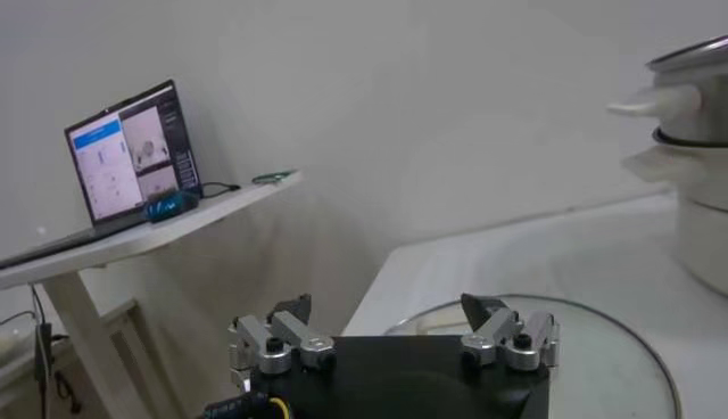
Prompt: How far does the point at column 266, row 229 lie from the point of view of this shot? Use a full sentence.
Response: The point at column 266, row 229 is at a depth of 34.5 in.

Prompt: How distant is the point at column 681, row 304 from the point at column 367, row 239? Use a full sentence.
Response: The point at column 681, row 304 lies at a distance from the point at column 367, row 239 of about 21.3 in.

Prompt: Depth estimate for the point at column 309, row 146, please. Use a full sentence.
Response: The camera sees the point at column 309, row 146 at a depth of 30.8 in.

Prompt: Could you estimate how far the point at column 364, row 59 is from the camera? Use a full sentence.
Response: From where the picture was taken, the point at column 364, row 59 is about 27.5 in away.

Prompt: How much farther than the point at column 404, row 260 is the point at column 16, row 211 from the camera? Use a full sentence.
Response: In this image, the point at column 16, row 211 is behind the point at column 404, row 260 by roughly 18.2 in.

Prompt: The point at column 367, row 239 and the point at column 681, row 304: which is further from the camera? Use a full sentence.
Response: Comparing the point at column 681, row 304 and the point at column 367, row 239, the more distant object is the point at column 367, row 239.

